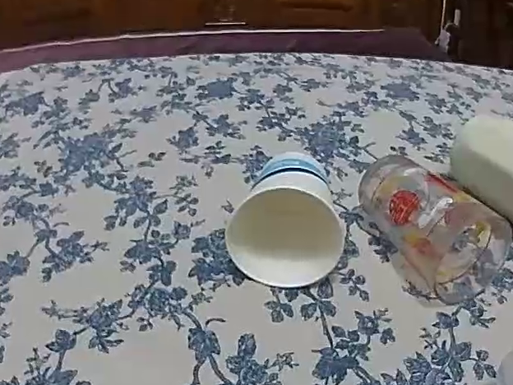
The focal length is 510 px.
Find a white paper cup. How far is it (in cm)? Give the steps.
Location: (286, 233)
Opposite edges: (248, 195), (340, 256)
Size in pixels = √((340 - 248)² + (256 - 195)²) = 110 px
Actual size ≈ 6.7 cm
Depth = focal length × actual size / size in pixels = 510 × 6.7 / 110 = 31.1 cm
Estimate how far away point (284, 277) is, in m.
0.32
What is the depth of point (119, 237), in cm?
36.1
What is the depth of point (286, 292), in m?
0.32
